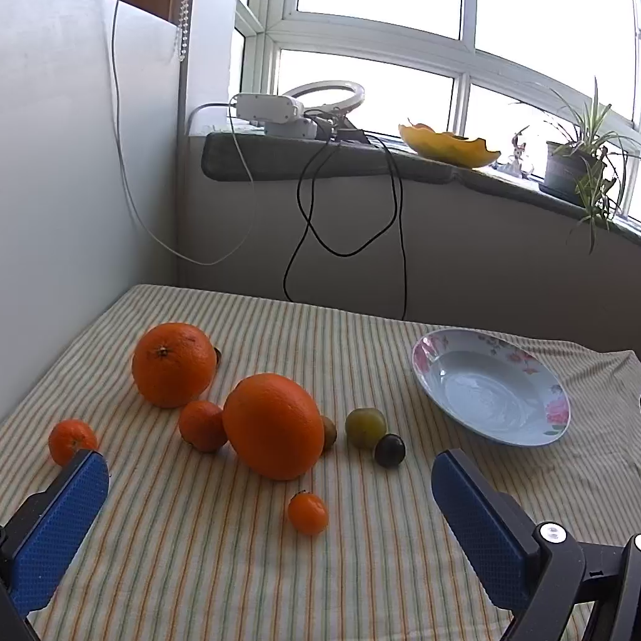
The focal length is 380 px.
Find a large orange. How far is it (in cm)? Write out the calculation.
Location: (272, 423)
Edge pixels: (235, 387), (312, 464)
Size in the image = √((312 − 235)² + (464 − 387)²) = 109 px
True size ≈ 7.3 cm
Depth = focal length × true size ÷ size in the image = 380 × 7.3 ÷ 109 = 25.4 cm
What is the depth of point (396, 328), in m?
0.449
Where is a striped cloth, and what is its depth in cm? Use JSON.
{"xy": [189, 601], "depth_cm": 17.5}
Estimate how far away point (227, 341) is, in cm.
39.9
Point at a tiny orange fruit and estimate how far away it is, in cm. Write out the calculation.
Location: (200, 423)
Edge pixels: (197, 400), (206, 452)
Size in the image = √((206 − 197)² + (452 − 400)²) = 53 px
True size ≈ 3.8 cm
Depth = focal length × true size ÷ size in the image = 380 × 3.8 ÷ 53 = 27.2 cm
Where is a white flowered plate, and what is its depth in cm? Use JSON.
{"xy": [488, 383], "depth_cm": 36.0}
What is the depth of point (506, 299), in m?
0.638
